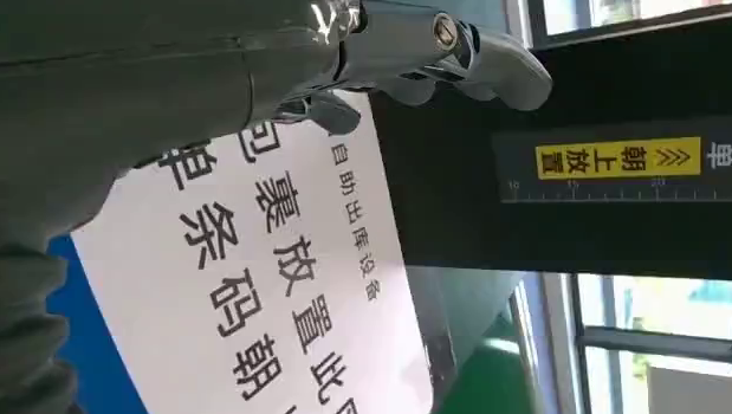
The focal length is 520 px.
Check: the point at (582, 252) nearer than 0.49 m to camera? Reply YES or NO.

YES

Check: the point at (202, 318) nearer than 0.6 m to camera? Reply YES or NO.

YES

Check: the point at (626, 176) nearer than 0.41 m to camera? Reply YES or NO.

YES

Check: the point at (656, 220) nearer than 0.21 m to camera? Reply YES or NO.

NO

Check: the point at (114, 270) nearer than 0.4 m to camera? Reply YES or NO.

YES

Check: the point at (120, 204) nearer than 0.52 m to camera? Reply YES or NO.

YES

